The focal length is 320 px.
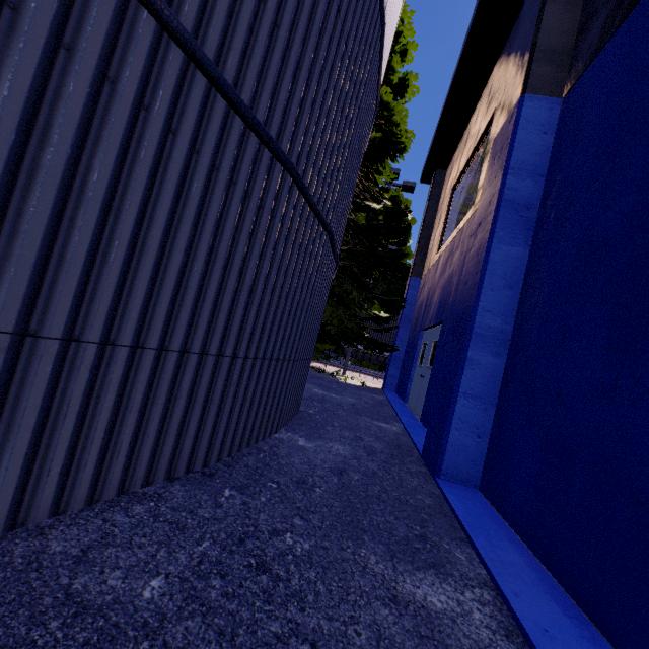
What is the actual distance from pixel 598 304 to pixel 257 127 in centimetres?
301

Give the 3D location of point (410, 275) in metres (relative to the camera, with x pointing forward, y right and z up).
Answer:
(14.23, 3.76, 2.16)

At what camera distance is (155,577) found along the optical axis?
155 centimetres

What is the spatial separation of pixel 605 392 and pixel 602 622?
1351mm

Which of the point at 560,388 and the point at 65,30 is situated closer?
the point at 65,30

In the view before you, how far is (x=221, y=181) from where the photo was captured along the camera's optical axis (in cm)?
234

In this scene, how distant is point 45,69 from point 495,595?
3.70 m

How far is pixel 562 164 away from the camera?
373 centimetres

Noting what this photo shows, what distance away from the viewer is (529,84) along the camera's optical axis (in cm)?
423

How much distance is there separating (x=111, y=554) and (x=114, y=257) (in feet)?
5.01

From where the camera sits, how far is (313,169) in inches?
138

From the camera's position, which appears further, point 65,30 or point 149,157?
point 149,157

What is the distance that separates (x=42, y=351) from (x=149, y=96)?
1454 millimetres

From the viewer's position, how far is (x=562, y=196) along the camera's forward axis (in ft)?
11.7

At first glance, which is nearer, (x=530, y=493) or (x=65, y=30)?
(x=65, y=30)

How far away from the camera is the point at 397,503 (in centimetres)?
304

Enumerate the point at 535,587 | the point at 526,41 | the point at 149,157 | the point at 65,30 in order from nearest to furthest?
the point at 65,30
the point at 149,157
the point at 535,587
the point at 526,41

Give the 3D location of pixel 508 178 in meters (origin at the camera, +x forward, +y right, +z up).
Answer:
(4.15, 2.36, 1.86)

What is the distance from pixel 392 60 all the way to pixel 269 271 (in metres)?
14.2

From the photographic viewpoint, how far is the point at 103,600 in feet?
4.49

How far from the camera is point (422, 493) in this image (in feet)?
11.3

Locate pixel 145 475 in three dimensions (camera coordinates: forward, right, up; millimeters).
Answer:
(2252, -1242, -1045)

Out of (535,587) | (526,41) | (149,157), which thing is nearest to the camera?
(149,157)
